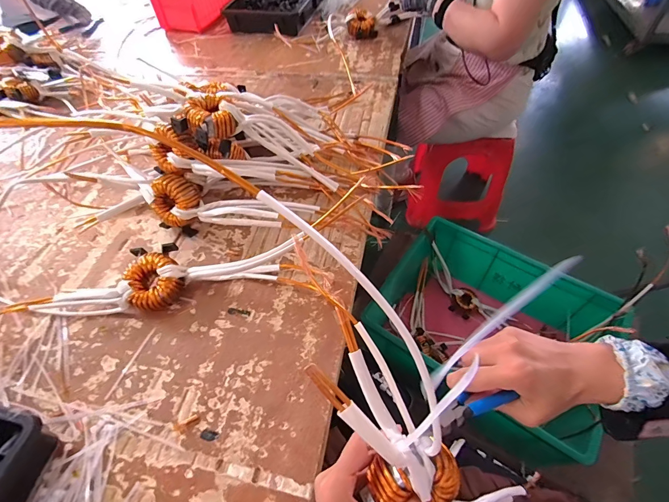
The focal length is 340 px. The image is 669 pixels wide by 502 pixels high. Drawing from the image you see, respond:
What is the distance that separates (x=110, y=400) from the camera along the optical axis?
41.5 centimetres

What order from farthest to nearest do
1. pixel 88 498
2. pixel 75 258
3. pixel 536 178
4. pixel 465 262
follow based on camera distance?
pixel 536 178, pixel 465 262, pixel 75 258, pixel 88 498

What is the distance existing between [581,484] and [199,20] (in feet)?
5.09

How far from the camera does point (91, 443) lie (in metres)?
0.39

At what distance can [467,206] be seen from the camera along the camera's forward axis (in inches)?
52.90

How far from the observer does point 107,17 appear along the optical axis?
113.5 cm

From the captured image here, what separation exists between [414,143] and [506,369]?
0.90 metres

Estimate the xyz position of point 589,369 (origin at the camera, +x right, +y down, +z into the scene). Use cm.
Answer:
(22.4, 10.5, 30.1)

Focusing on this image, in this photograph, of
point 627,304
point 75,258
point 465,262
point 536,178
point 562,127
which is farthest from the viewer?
point 536,178

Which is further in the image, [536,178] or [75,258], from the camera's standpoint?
[536,178]

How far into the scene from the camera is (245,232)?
22.08 inches

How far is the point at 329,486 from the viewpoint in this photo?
0.27 metres

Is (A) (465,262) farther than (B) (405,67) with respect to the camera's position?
No

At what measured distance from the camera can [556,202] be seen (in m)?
1.70

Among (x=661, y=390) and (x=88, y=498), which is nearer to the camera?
(x=661, y=390)

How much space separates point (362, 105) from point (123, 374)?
65.3 cm

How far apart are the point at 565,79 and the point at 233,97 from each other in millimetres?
2594

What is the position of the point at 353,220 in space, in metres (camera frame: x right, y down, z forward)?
(0.030, -0.049, 0.547)

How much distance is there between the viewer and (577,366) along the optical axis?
30.3 centimetres

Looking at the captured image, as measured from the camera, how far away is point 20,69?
783 mm

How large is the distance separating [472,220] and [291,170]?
40.51 inches

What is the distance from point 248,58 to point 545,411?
97.6cm

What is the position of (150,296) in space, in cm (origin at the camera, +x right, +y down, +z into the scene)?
(-24.5, 6.1, 45.6)
